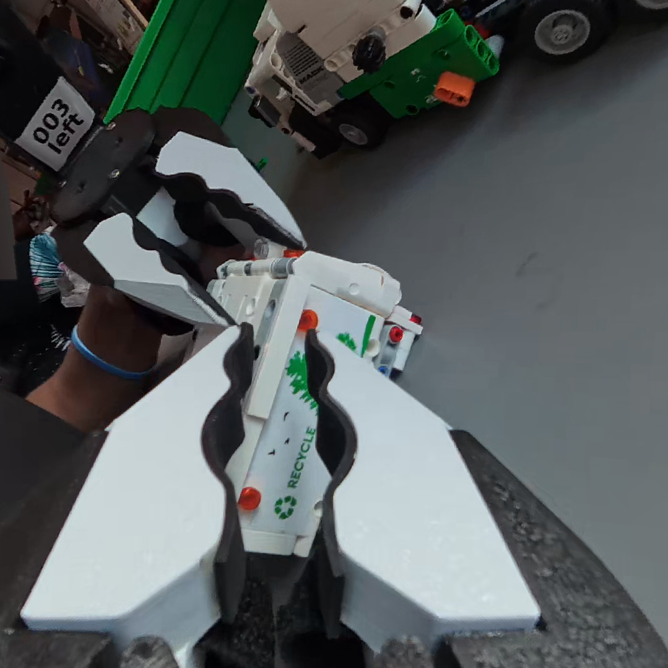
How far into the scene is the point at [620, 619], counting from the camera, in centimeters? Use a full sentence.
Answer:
The point at [620, 619] appears at a camera distance of 6.4 cm.
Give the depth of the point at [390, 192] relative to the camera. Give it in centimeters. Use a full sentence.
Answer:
From the viewpoint of this photo, the point at [390, 192] is 26.8 cm away.
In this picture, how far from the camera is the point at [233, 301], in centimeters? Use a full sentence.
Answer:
In camera coordinates, the point at [233, 301] has a depth of 19.7 cm.
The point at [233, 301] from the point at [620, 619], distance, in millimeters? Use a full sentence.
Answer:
The 3D distance between the point at [233, 301] and the point at [620, 619] comes to 161 mm.
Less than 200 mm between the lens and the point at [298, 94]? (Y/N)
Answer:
N
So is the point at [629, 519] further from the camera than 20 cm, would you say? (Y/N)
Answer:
N
